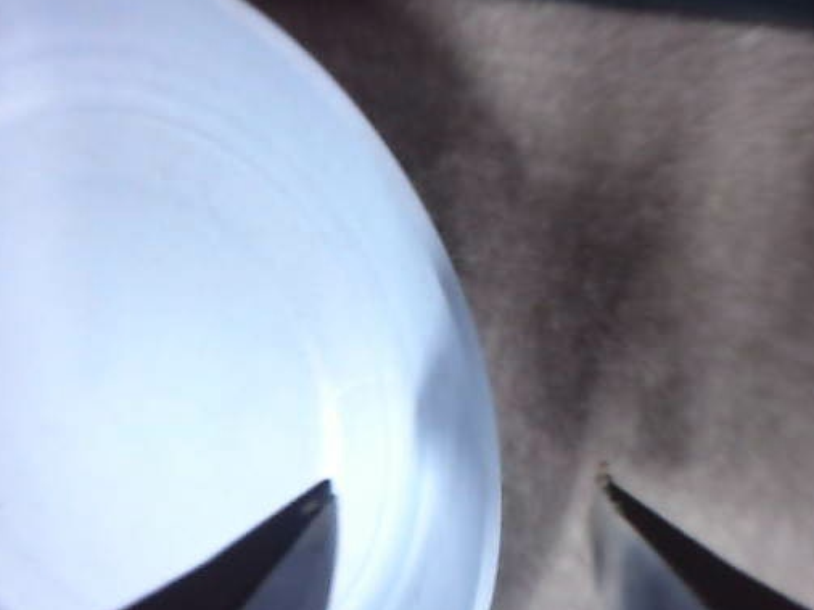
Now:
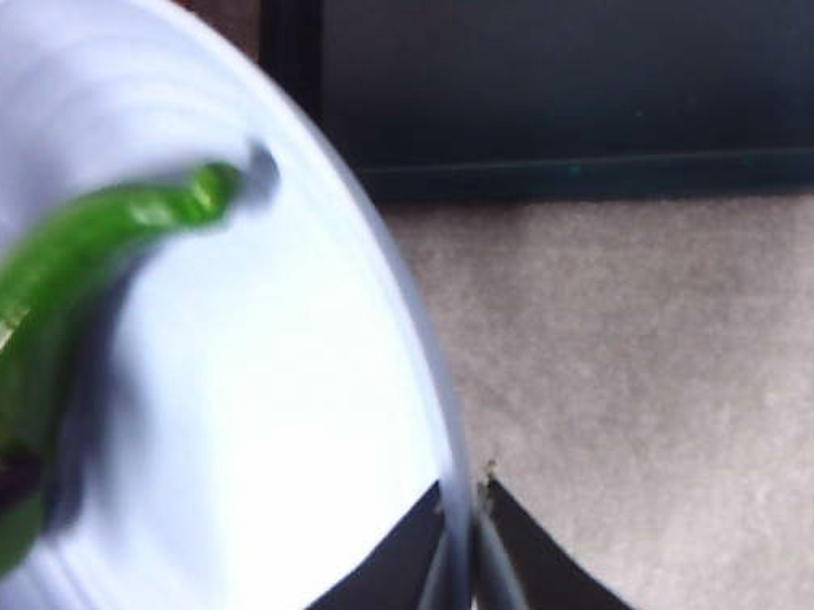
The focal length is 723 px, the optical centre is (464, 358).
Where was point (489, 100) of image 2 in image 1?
out of view
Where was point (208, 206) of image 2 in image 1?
out of view
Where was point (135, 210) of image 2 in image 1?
out of view
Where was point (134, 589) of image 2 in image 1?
out of view
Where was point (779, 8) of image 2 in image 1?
out of view
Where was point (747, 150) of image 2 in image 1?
out of view
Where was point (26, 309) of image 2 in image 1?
out of view
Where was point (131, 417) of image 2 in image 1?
out of view
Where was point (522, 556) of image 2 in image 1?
on the gripper
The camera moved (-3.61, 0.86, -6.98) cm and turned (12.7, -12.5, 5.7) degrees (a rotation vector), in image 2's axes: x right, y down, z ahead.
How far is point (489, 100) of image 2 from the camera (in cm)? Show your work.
Same point in image 1: out of view, so can't triangulate
Estimated depth ~ 23.7 cm
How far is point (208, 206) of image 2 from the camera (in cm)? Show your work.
Same point in image 1: out of view, so can't triangulate
Estimated depth ~ 14.8 cm
